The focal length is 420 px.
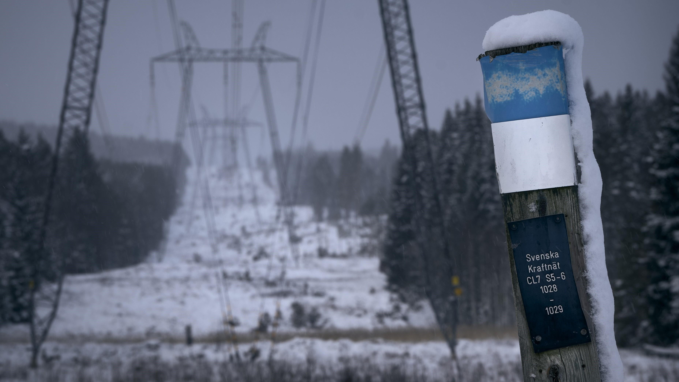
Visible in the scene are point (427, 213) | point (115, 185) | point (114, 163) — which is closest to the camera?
point (427, 213)

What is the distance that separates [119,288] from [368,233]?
139 ft

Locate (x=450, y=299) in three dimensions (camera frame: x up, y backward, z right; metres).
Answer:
(-4.66, -17.86, 4.80)

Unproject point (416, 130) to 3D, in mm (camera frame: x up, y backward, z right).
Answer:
(2250, -15328, 2838)

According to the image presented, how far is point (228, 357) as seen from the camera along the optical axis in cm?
1468

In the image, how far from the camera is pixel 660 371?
1063 cm

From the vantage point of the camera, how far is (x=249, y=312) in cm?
2738

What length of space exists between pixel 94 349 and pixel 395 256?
72.8 ft

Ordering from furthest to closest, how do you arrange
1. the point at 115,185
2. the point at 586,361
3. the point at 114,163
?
the point at 114,163 → the point at 115,185 → the point at 586,361

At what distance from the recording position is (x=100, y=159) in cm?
6312

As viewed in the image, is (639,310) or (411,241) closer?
(639,310)

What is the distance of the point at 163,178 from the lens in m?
62.2

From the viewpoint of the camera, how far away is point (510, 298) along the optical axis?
35.1 m

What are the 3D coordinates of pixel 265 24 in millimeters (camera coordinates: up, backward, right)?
(11159, -27875, -5002)

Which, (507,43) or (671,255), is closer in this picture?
(507,43)

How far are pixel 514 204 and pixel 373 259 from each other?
167 ft

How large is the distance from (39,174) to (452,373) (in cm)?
4693

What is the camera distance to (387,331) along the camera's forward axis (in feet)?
68.7

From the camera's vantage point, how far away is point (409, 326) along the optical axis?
83.1ft

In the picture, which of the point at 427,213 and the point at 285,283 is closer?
the point at 427,213

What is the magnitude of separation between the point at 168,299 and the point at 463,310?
23.0 m

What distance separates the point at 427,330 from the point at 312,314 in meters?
8.25

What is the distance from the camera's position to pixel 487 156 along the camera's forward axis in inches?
1277
